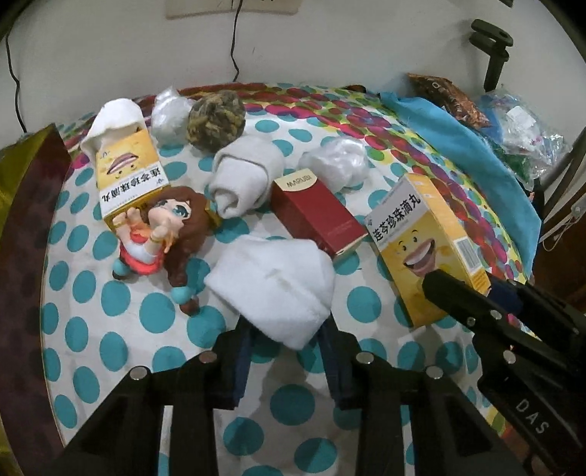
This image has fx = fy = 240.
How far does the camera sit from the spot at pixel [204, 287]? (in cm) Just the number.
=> 13.1
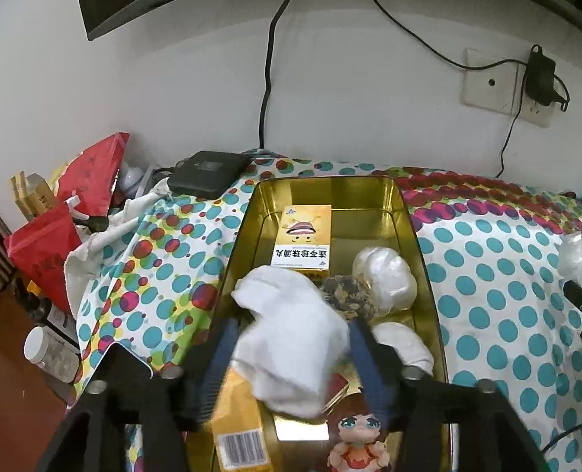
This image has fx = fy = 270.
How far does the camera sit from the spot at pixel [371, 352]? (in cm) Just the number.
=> 8.6
